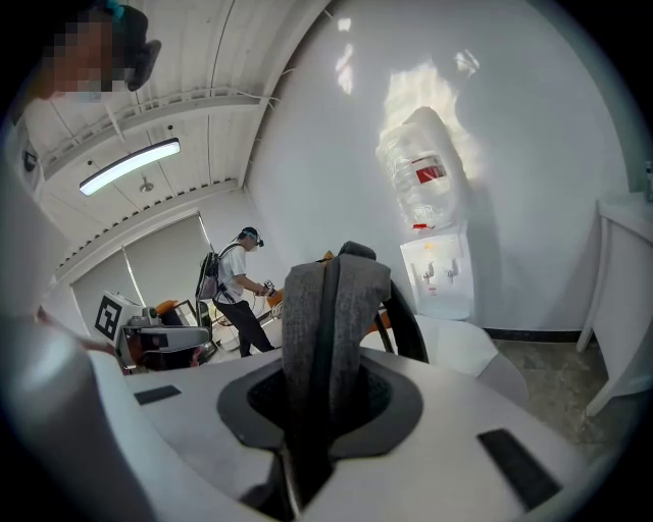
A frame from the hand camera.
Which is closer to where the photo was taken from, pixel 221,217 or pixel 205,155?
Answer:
Pixel 205,155
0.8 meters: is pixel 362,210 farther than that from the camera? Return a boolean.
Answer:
True
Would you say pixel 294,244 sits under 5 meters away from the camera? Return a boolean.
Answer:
True
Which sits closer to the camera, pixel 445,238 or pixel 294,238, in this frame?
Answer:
Pixel 445,238
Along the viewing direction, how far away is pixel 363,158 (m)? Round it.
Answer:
Around 0.9 meters
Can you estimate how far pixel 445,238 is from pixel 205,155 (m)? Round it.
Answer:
Around 2.9 meters
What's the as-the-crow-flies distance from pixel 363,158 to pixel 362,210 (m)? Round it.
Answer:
Around 0.4 meters
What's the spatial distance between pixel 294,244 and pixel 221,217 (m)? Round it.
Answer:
Around 1.7 meters
